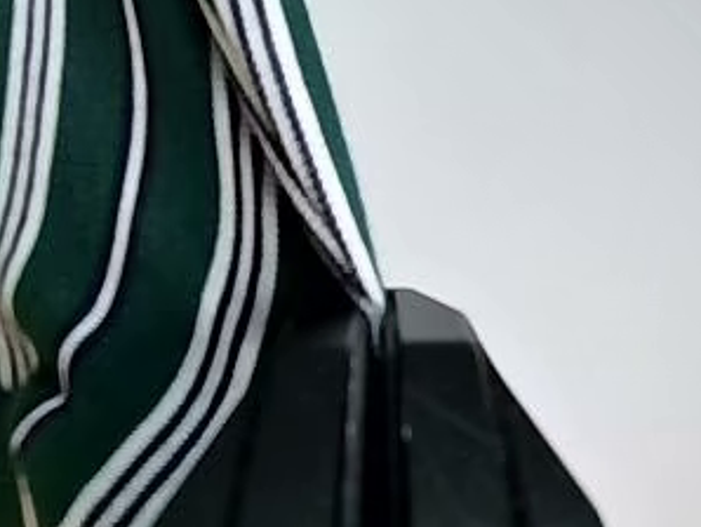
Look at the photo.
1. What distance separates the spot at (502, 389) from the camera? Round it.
about 7 cm
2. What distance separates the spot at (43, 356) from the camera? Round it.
about 10 cm
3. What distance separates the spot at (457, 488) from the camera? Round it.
about 6 cm
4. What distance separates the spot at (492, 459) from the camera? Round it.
about 7 cm
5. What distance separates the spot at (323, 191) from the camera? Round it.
about 9 cm
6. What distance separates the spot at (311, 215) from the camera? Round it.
about 9 cm
